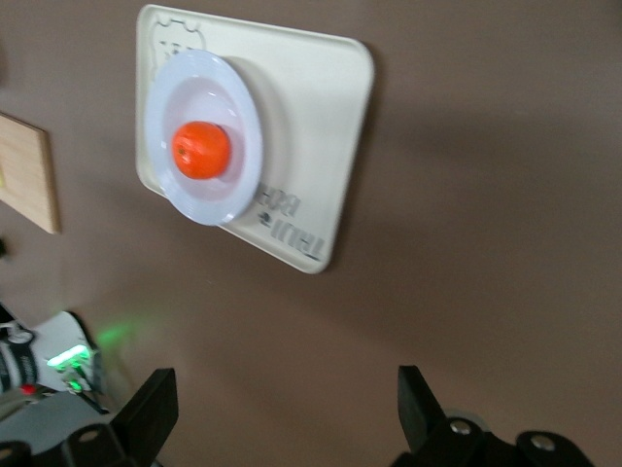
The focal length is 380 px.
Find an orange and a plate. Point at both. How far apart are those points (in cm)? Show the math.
Orange: at (199, 145), depth ≈ 46.5 cm
Plate: at (197, 87), depth ≈ 51.1 cm
Offset across the image ≈ 9.3 cm
Depth offset = 51.1 - 46.5 = 4.6 cm
Straight-line distance = √(offset across the image² + depth offset²) = √(9.3² + 4.6²) = 10.4 cm
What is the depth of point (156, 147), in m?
0.592
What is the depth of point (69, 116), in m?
0.738
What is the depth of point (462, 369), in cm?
39.6
